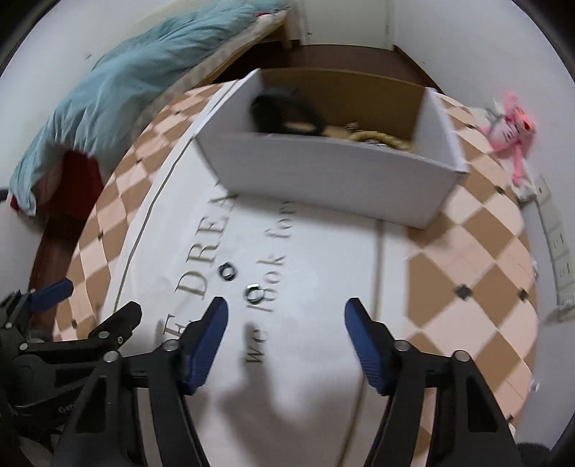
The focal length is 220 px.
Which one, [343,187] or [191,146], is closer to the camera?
[343,187]

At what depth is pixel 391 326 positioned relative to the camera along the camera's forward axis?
0.130 metres

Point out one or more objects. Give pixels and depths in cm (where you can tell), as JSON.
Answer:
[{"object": "white printed mat", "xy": [316, 286], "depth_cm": 15.0}, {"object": "power strip", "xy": [557, 244]}, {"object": "white cardboard box", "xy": [323, 179], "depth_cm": 14.3}, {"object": "pink plush toy", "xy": [511, 125]}, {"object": "checkered tile floor", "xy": [467, 252], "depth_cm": 13.9}]

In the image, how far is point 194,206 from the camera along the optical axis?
0.197 metres

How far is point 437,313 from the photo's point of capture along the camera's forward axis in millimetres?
126

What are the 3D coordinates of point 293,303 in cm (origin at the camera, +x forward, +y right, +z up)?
(14.7, 0.6, -4.0)

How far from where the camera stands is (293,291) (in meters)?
0.151

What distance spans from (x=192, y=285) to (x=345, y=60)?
1.914 meters

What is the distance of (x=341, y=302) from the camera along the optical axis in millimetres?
143

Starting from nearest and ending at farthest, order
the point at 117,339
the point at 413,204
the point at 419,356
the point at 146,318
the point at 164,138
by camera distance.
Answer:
1. the point at 419,356
2. the point at 117,339
3. the point at 413,204
4. the point at 146,318
5. the point at 164,138

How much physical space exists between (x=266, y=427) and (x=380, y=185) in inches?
6.99

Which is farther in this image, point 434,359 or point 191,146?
point 191,146

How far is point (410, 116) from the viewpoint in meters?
0.170

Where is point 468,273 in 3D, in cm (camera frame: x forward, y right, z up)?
(13.2, 14.6, -2.3)

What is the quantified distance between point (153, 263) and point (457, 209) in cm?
28.4

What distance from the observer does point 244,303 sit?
5.98 inches

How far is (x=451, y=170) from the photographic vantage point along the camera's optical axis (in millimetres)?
94

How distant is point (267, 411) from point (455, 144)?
0.702 feet
